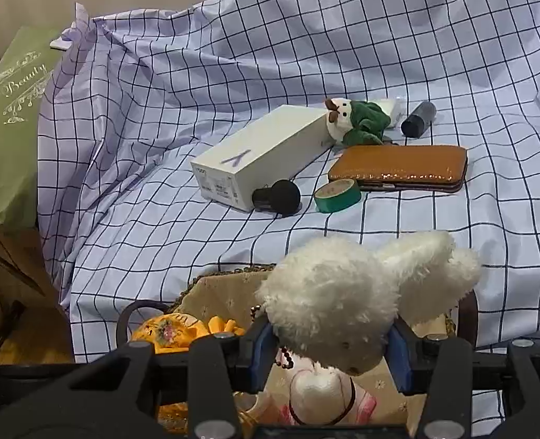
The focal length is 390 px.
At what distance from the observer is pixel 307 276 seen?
0.12 meters

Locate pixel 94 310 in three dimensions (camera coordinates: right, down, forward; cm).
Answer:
(-22.3, 11.1, 44.8)

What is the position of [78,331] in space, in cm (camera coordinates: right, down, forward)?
(-25.5, 14.2, 45.3)

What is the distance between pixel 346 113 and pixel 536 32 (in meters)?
0.35

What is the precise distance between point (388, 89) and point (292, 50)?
17.9 cm

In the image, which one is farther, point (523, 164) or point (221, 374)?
point (523, 164)

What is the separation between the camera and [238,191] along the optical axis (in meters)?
0.45

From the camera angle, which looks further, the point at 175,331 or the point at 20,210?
the point at 20,210

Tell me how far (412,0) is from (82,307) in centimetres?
66.0

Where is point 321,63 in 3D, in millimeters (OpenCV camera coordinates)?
(82, -271, 636)

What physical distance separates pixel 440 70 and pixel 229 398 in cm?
63.2

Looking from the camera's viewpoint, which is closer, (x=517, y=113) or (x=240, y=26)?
(x=517, y=113)

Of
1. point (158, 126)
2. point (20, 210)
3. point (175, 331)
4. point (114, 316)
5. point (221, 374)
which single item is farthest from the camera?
point (158, 126)

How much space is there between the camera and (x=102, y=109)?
1.963ft

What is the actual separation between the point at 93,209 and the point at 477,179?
53.1 centimetres

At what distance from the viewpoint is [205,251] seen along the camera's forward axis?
42.1 centimetres

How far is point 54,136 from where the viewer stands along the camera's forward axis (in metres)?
0.54

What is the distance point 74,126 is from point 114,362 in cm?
59.5

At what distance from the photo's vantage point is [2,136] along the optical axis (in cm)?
49.5

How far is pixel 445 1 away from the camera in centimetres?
51.2

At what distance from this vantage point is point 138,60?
695mm

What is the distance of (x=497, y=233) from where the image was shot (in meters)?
0.30

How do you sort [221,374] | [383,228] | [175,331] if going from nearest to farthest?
[221,374] < [175,331] < [383,228]
